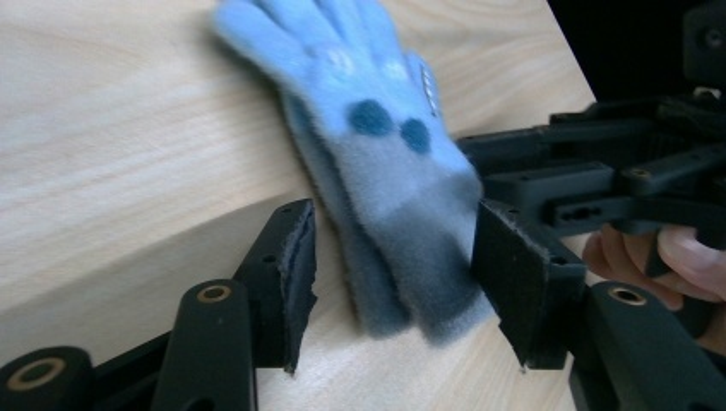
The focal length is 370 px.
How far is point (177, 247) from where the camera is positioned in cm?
8.9

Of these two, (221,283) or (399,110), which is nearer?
(221,283)

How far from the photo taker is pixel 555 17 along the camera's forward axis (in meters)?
0.403

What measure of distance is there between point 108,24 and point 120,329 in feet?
0.248

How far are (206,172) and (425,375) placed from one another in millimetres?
95

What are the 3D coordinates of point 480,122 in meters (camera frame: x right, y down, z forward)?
(0.064, -0.046, 0.204)

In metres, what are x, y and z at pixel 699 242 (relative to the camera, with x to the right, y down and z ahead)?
(0.110, 0.012, 0.120)

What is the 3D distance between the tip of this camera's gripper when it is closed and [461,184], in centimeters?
3.0

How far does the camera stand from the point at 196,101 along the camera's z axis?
0.103 metres

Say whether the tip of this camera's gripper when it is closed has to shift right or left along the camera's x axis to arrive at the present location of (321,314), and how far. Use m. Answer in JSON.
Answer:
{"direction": "left", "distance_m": 0.022}

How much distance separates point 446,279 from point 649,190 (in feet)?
0.224

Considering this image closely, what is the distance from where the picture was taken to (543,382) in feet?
0.548

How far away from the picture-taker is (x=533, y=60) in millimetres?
290

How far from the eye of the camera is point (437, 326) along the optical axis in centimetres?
10.5

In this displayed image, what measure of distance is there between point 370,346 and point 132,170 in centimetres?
8.2

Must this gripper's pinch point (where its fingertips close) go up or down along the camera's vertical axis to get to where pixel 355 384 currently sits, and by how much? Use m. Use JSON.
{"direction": "down", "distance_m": 0.044}

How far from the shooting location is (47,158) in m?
0.078

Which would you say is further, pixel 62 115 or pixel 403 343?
pixel 403 343

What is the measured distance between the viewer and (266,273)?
0.067 metres

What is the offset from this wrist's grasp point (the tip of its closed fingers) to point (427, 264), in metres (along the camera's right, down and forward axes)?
(0.009, 0.010, -0.006)

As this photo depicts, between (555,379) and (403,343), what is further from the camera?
(555,379)

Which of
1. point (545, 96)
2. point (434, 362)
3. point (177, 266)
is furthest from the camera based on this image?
point (545, 96)

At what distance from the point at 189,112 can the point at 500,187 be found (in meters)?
0.088

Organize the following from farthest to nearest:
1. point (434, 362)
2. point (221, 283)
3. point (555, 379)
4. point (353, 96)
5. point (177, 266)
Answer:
point (555, 379) → point (434, 362) → point (353, 96) → point (177, 266) → point (221, 283)

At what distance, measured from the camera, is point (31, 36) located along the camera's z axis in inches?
3.27

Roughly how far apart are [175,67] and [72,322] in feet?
0.223

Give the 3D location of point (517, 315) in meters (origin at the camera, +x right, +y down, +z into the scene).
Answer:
(0.032, 0.023, 0.076)
